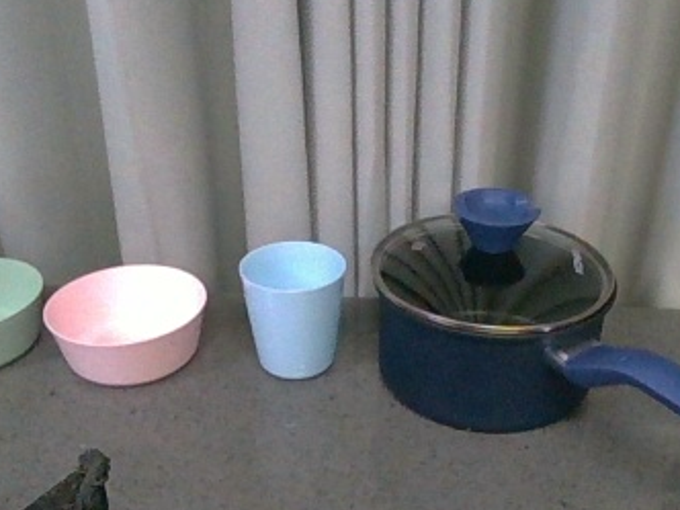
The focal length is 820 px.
Measured from the camera, the closer of the spot at pixel <480, 267> and the spot at pixel <19, 246> is the spot at pixel <480, 267>.
Taking depth into account, the spot at pixel <480, 267> and the spot at pixel <31, 320> are 348mm apart.
Along the camera's viewing axis, the spot at pixel <420, 23> is 603mm out.
The spot at pixel <31, 320> is farther from the camera than the spot at pixel <404, 468> by 126mm.
